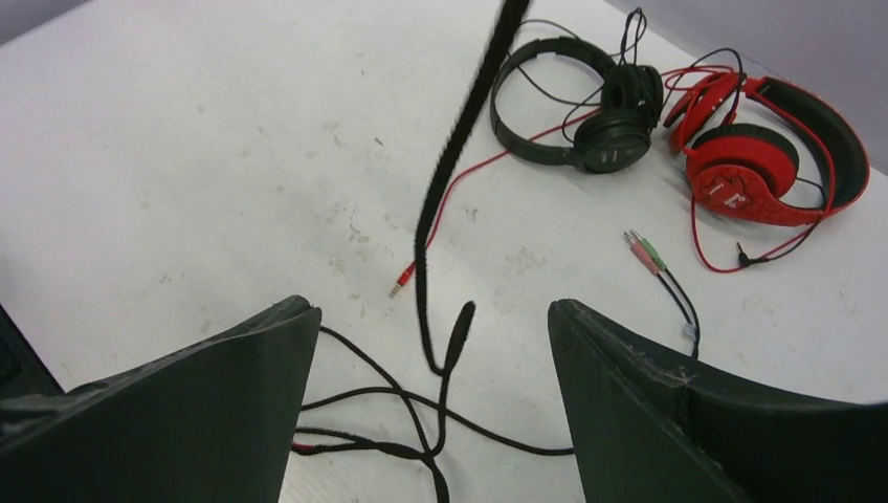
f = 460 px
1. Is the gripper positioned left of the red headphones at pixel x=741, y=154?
yep
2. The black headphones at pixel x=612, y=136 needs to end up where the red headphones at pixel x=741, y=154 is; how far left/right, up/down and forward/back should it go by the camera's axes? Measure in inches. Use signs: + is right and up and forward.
4.1, -0.8, -0.9
